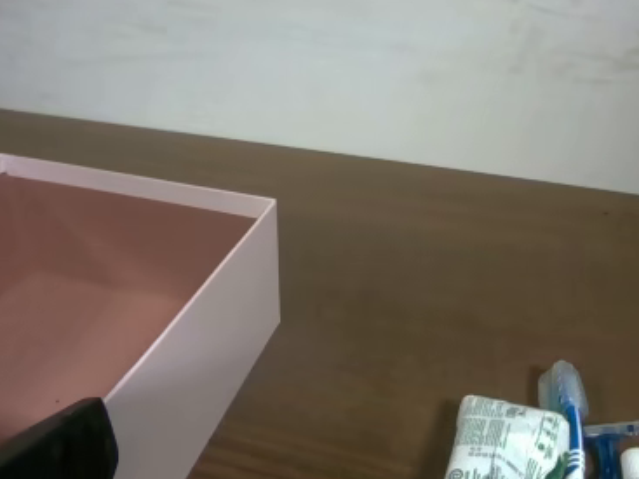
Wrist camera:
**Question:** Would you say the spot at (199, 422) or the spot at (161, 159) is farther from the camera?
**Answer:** the spot at (161, 159)

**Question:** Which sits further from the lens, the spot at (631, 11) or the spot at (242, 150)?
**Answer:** the spot at (242, 150)

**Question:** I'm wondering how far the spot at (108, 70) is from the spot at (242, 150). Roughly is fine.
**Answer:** 0.19 metres

